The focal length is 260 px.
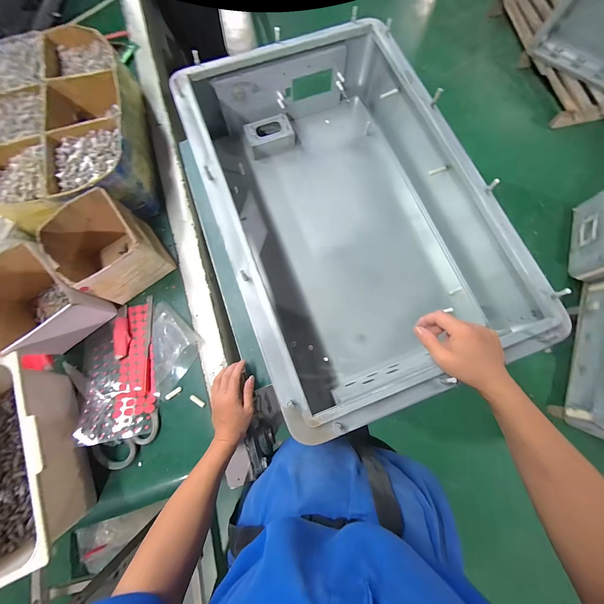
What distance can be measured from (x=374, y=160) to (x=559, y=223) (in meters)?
1.464

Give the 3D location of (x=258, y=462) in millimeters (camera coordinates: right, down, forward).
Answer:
(-74, 273, 446)

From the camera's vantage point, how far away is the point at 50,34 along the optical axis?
53.7 cm

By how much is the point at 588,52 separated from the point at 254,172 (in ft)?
7.249

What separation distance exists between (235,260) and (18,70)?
2.043 ft

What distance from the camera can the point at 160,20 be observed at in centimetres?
126.2

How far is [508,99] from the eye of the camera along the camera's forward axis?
1.597 meters

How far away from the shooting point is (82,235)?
1.575 ft

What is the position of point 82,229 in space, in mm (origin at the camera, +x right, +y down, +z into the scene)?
(-398, -131, 474)

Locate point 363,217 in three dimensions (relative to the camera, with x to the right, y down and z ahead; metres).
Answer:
(0.129, -0.179, 0.550)

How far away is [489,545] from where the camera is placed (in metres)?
1.071

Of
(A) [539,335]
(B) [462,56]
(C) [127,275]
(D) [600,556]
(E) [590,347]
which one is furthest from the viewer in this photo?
(B) [462,56]

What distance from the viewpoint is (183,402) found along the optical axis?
1.552 ft

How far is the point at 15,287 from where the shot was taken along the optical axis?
462 millimetres

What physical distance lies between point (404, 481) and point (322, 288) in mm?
337

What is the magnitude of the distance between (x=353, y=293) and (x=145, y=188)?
46.4 centimetres

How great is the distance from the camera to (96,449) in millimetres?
435

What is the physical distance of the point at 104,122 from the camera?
0.471 metres

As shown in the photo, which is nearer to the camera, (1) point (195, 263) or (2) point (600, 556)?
(2) point (600, 556)

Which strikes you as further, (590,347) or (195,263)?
(590,347)

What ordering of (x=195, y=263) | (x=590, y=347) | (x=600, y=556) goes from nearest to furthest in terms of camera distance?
(x=600, y=556) < (x=195, y=263) < (x=590, y=347)

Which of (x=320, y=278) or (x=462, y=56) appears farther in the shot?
(x=462, y=56)

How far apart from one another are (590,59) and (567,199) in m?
0.778
